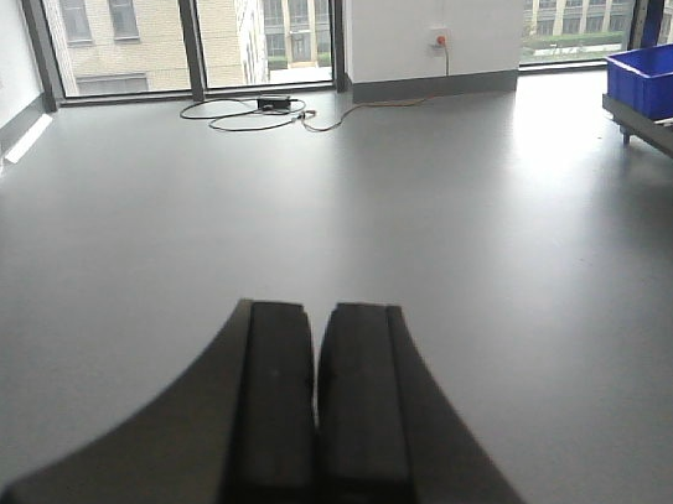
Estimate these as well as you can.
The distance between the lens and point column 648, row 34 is 236.0 cm.
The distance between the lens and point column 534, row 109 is 293.1 cm.
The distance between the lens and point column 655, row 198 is 207.4 cm.
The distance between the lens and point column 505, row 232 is 194.4 cm.
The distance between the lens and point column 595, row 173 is 227.3 cm.
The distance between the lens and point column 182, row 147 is 275.5 cm.
